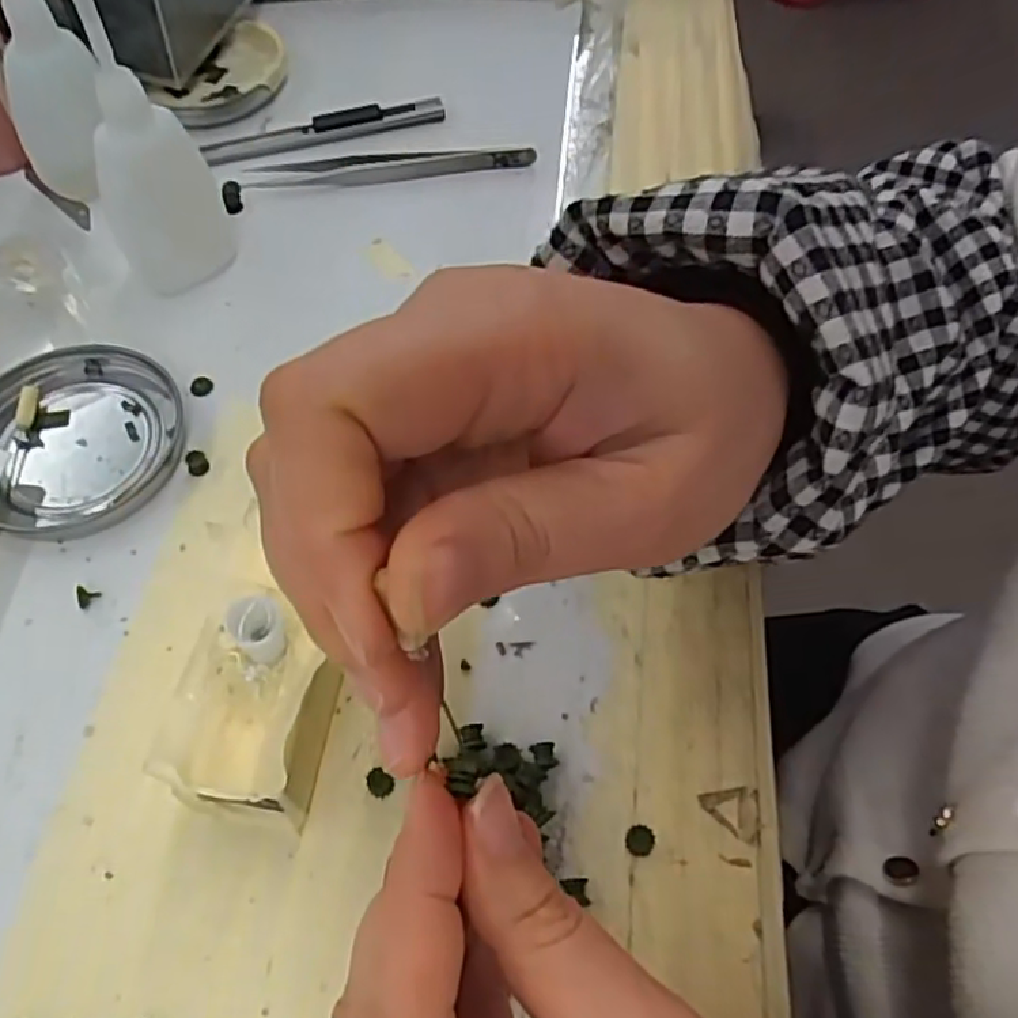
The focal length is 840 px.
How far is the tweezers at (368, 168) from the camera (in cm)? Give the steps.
Edges: (237, 178), (536, 159)
True span across the line of sight ≈ 13.2 cm
Span in the image = √((536 − 237)² + (178 − 159)²) = 300 px
Depth = focal length × true span ÷ span in the image = 840 × 13.2 ÷ 300 = 37.0 cm
